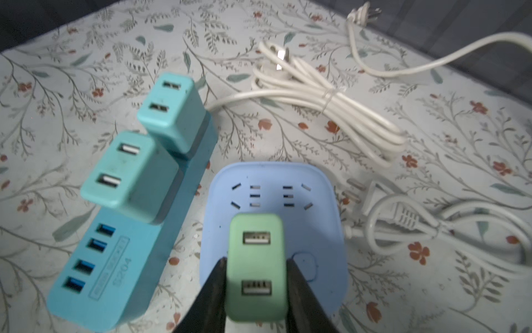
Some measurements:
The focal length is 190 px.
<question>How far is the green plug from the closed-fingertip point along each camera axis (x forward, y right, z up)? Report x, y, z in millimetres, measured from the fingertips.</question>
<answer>[-18, 1, 1]</answer>
